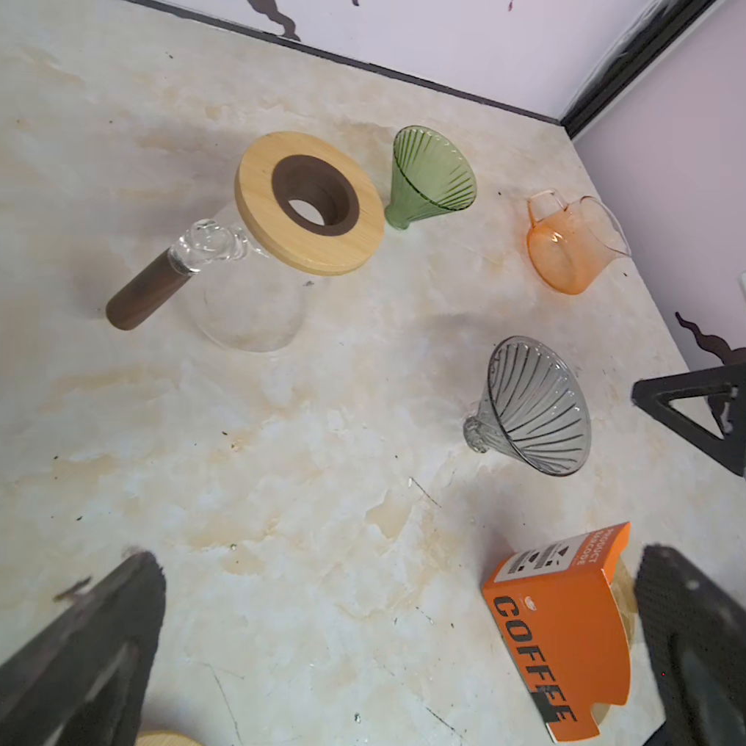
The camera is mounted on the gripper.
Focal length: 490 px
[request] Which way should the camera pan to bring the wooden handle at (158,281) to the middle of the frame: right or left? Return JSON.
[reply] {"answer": "left"}
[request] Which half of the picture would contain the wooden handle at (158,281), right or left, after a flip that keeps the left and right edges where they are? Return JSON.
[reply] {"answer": "left"}
